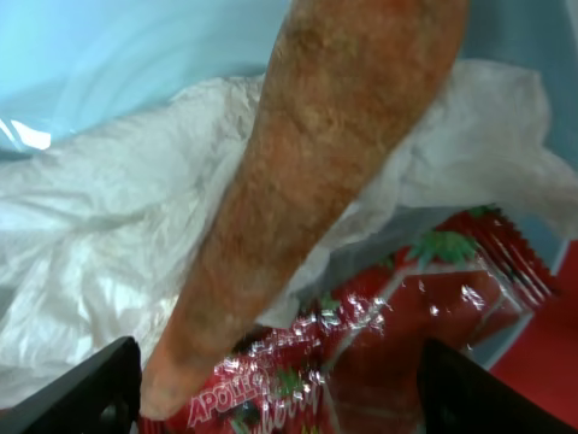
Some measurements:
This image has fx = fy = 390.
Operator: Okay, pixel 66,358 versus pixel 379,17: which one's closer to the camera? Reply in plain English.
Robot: It's pixel 379,17.
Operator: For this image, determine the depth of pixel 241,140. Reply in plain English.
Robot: It's roughly 10 centimeters from the lens.
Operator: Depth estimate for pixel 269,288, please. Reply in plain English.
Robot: The depth is 10 centimeters.
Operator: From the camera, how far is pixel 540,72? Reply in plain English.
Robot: Roughly 10 centimeters.
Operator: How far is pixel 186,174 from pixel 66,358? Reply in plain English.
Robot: Estimated: 6 centimeters.
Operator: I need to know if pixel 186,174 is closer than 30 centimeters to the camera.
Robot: yes
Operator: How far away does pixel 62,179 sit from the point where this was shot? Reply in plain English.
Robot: 11 centimeters from the camera.
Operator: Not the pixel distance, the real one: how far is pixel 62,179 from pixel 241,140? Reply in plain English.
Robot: Around 5 centimeters, point to point.
